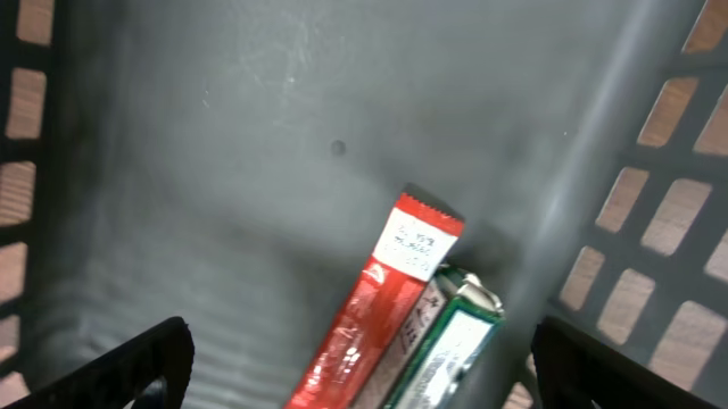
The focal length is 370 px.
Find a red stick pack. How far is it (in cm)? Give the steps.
Pixel: (423, 228)
Edges: (347, 299), (398, 326)
Apparent size = √((398 - 347)² + (326 - 299)²) = 58 px
Actual size ≈ 2.8 cm
Depth = focal length · actual size / apparent size = 370 · 2.8 / 58 = 17.9 cm
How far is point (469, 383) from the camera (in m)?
0.190
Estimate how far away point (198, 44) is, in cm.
15.6
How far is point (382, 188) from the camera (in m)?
0.171
